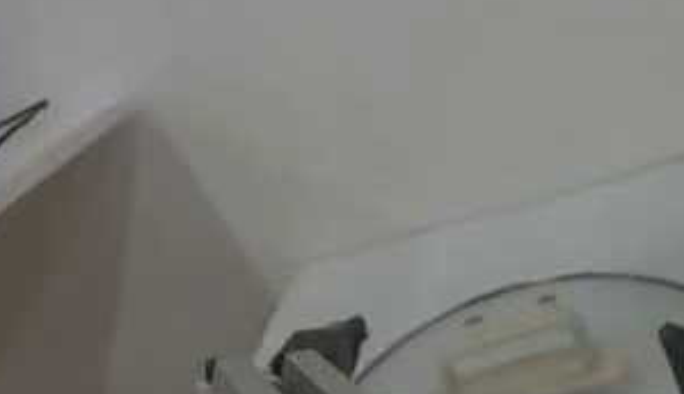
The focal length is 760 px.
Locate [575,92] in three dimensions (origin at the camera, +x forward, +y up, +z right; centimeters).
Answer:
(62.2, 8.9, 20.1)

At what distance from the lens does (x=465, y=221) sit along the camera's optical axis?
2.238 feet

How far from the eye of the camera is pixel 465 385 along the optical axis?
0.405 metres

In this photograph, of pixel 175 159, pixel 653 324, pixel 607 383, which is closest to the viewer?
pixel 607 383

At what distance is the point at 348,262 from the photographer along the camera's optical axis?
701mm

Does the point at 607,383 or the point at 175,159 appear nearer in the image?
the point at 607,383

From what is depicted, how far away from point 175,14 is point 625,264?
0.420 m

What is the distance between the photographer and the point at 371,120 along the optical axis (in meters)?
0.667

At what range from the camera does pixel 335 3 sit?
63.0 cm

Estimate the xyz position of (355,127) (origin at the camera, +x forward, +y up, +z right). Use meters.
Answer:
(0.672, 0.062, 0.015)

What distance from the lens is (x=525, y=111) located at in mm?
637

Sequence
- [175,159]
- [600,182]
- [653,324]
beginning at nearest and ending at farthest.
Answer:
[653,324], [600,182], [175,159]

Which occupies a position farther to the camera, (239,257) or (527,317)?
(239,257)

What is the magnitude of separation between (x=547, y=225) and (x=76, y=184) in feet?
1.404

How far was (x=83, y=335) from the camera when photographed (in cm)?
81.0

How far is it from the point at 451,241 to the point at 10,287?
434mm

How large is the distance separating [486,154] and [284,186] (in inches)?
7.32

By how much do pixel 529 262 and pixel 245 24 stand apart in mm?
308

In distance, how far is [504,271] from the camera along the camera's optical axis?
58.6cm

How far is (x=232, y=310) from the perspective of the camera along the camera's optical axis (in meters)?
0.774

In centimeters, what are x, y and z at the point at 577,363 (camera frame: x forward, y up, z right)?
(39.7, -9.0, 12.7)

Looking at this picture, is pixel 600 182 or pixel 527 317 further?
pixel 600 182

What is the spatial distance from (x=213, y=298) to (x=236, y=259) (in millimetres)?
51
